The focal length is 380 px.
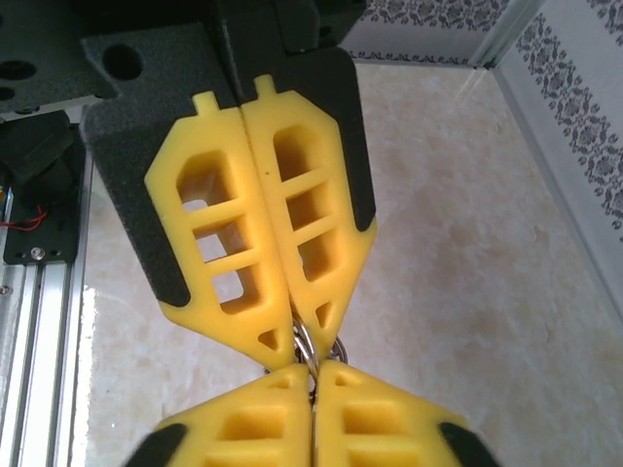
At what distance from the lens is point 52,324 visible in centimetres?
40.9

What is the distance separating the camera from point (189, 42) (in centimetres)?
6.5

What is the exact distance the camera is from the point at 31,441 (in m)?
0.363

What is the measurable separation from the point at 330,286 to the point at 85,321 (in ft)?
1.385

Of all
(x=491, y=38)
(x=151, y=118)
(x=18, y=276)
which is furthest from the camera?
(x=491, y=38)

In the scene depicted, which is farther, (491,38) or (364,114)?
(491,38)

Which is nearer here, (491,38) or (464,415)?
(464,415)

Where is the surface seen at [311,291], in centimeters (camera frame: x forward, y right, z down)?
(8.6, 0.0, 1.2)

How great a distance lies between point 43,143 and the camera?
37.0 centimetres

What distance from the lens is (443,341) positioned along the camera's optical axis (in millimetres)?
491

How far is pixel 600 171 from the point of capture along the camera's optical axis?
605 mm

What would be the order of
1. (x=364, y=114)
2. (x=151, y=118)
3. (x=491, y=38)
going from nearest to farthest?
(x=151, y=118) → (x=364, y=114) → (x=491, y=38)

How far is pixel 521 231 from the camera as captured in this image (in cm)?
59.6

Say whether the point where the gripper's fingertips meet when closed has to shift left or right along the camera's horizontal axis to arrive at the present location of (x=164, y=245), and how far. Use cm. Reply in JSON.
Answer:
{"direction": "left", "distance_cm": 2.7}

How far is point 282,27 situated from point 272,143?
0.021 metres

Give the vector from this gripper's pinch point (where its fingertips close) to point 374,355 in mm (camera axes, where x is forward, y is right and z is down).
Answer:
(372, 75, 108)

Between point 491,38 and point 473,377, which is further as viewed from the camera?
point 491,38

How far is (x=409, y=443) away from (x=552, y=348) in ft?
1.866

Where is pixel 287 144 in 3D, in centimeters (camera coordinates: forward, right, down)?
(8.1, -0.5, -2.0)

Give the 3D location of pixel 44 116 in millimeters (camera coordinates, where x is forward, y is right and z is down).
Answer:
(367, -259, -118)

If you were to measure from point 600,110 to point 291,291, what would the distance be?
0.725m

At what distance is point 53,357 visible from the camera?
396 millimetres

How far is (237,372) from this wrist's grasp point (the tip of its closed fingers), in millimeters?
361

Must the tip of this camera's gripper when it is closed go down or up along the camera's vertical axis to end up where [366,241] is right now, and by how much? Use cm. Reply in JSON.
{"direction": "up", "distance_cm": 3.4}

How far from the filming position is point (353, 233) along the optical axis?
0.087 m

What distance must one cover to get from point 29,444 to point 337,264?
432 millimetres

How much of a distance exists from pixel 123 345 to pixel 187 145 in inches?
16.34
